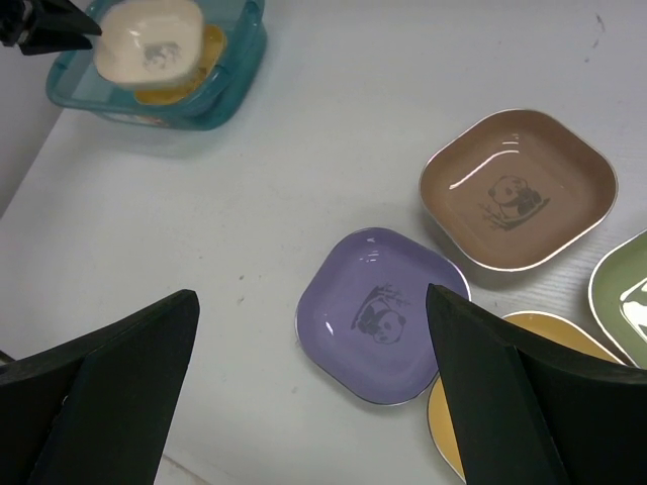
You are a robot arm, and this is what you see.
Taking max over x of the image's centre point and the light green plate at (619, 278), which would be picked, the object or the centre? The object
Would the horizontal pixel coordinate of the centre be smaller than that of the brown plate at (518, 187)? Yes
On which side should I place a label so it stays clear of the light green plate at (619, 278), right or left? Left
